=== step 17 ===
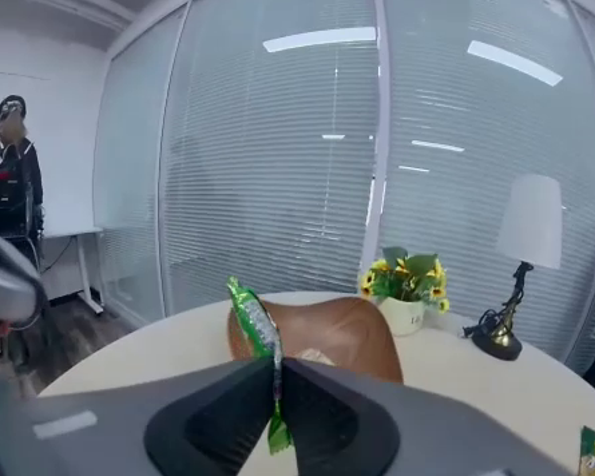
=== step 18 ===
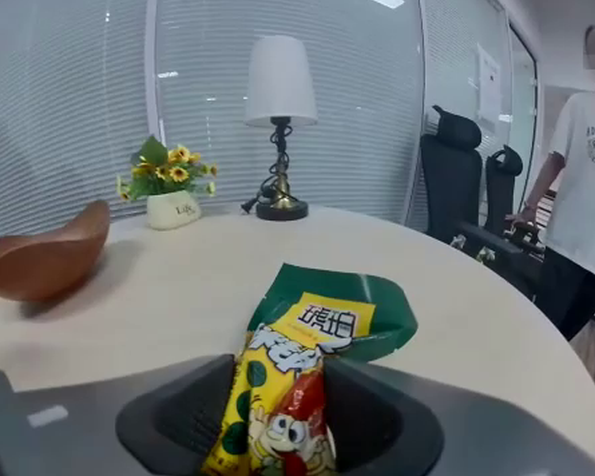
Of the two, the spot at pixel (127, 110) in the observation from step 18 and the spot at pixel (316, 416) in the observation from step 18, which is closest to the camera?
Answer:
spot at pixel (316, 416) in the observation from step 18
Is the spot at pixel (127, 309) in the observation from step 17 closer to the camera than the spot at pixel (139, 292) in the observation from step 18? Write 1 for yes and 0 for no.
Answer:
0
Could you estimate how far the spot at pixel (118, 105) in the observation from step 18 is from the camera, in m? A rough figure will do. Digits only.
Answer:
0.46
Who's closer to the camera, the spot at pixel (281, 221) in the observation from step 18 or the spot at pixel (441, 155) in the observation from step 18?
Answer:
spot at pixel (281, 221) in the observation from step 18
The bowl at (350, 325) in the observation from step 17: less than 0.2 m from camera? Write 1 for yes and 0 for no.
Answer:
0
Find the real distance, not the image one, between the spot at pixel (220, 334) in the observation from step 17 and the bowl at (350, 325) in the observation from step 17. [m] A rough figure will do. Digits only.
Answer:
0.24
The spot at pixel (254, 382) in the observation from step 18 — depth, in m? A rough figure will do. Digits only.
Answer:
0.08
